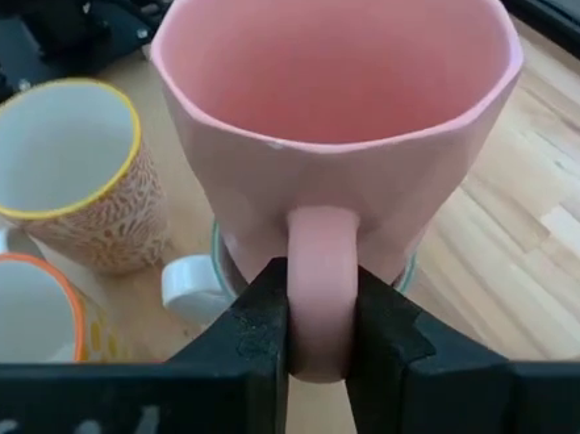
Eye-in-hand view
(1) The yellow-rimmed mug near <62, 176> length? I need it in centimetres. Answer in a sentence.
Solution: Measured end to end, the yellow-rimmed mug near <62, 176> is approximately 11 cm.
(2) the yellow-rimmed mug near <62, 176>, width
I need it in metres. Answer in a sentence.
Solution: In reality, the yellow-rimmed mug near <62, 176> is 0.07 m wide.
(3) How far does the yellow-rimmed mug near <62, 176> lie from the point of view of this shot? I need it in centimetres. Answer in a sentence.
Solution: The camera is separated from the yellow-rimmed mug near <62, 176> by 21 cm.
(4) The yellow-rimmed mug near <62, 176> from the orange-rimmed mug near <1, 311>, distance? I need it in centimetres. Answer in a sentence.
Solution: Measured point to point, the yellow-rimmed mug near <62, 176> and the orange-rimmed mug near <1, 311> are 7 cm apart.
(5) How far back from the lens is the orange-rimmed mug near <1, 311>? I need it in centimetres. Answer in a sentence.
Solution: The distance between the lens and the orange-rimmed mug near <1, 311> is 18 cm.
